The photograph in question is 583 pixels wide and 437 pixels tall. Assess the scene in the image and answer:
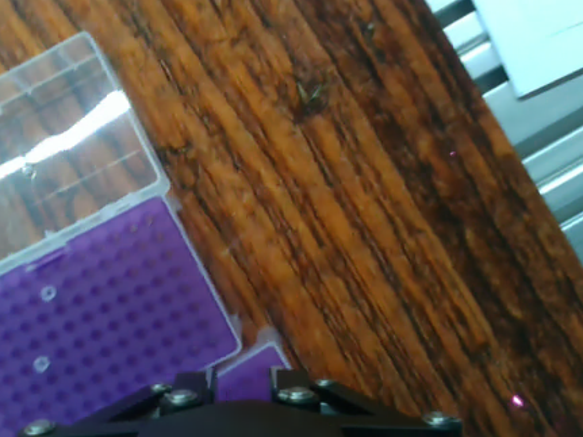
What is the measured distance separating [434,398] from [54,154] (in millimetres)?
235

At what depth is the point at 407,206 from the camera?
321mm

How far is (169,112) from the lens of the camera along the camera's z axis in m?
0.316

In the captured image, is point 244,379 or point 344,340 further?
point 344,340

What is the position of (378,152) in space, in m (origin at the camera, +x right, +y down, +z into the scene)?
(0.045, -0.034, 0.319)

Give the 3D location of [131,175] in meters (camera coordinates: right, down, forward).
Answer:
(-0.083, -0.023, 0.314)

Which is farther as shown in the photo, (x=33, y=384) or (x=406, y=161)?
(x=406, y=161)

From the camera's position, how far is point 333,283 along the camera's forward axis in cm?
32.0

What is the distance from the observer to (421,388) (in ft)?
1.063

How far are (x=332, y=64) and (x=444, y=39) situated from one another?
0.193 feet

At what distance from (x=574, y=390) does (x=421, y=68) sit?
18.3cm

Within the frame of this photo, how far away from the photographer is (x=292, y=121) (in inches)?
12.53

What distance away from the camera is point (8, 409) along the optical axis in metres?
0.271

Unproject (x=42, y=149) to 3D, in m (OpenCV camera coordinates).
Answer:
(-0.130, -0.036, 0.312)

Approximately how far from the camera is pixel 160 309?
273 millimetres

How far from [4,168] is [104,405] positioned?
0.440 ft

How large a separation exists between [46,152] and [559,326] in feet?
0.919

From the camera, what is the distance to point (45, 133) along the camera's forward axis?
312mm

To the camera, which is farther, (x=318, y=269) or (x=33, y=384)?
(x=318, y=269)

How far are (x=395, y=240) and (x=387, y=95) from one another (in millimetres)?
75

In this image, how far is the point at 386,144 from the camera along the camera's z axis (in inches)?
12.58
